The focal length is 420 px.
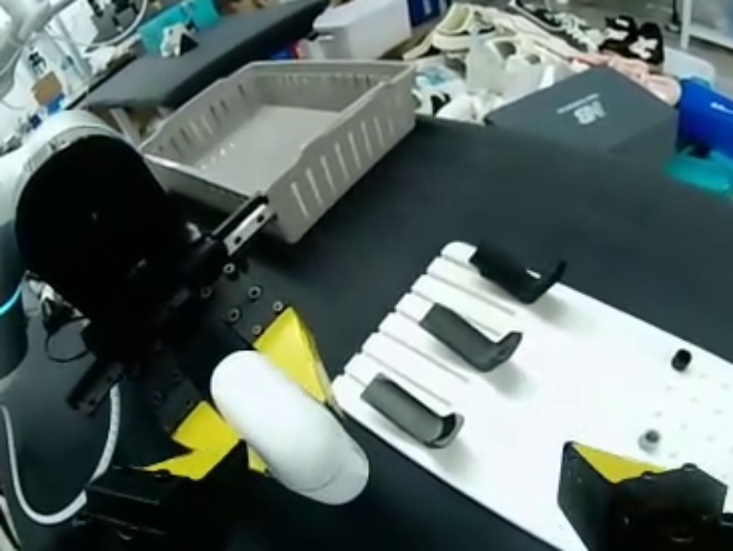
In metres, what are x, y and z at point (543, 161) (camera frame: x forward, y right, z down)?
(0.387, 0.175, -0.117)

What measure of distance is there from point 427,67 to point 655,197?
0.872m

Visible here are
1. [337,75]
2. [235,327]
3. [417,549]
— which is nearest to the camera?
[235,327]

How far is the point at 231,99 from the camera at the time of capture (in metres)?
0.617

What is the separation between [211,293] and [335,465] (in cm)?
9.5

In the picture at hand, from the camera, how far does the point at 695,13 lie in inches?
71.13

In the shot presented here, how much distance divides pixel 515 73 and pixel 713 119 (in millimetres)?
649

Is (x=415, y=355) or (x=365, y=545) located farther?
(x=415, y=355)

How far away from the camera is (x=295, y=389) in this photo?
0.118 metres

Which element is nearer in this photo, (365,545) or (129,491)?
(129,491)

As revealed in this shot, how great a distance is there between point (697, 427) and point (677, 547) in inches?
8.30

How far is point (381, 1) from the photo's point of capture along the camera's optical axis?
1580mm

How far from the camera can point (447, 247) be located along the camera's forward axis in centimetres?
33.8

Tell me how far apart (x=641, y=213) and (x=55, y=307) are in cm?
44.7

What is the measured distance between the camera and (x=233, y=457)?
99 millimetres

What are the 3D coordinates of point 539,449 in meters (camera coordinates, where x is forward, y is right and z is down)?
(0.219, 0.101, 0.103)

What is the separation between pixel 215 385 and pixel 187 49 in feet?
5.423

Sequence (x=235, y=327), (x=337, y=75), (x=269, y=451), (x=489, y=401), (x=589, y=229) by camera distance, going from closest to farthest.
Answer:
1. (x=269, y=451)
2. (x=235, y=327)
3. (x=489, y=401)
4. (x=589, y=229)
5. (x=337, y=75)

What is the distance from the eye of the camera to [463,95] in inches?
34.47

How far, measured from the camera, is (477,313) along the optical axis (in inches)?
11.48

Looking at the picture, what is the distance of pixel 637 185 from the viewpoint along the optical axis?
1.092ft

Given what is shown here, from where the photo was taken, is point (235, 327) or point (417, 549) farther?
point (417, 549)

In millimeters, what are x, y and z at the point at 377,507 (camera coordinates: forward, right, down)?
(235, 4, 144)
